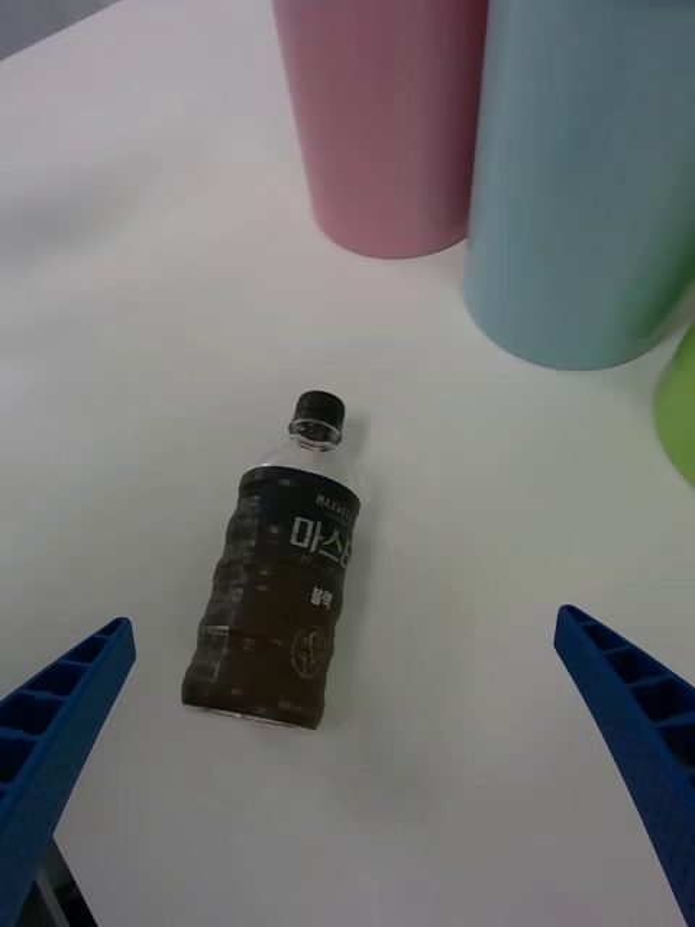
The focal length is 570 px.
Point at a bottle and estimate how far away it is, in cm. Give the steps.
Position in the image: (283, 581)
Edges: (225, 543), (347, 567)
Size in pixels = √((347 - 225)² + (567 - 543)²) = 124 px
True size ≈ 6.4 cm
Depth = focal length × true size / size in pixels = 570 × 6.4 / 124 = 29.4 cm
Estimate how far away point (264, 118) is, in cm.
56.1
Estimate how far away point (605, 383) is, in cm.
37.9
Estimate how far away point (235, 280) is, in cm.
45.9
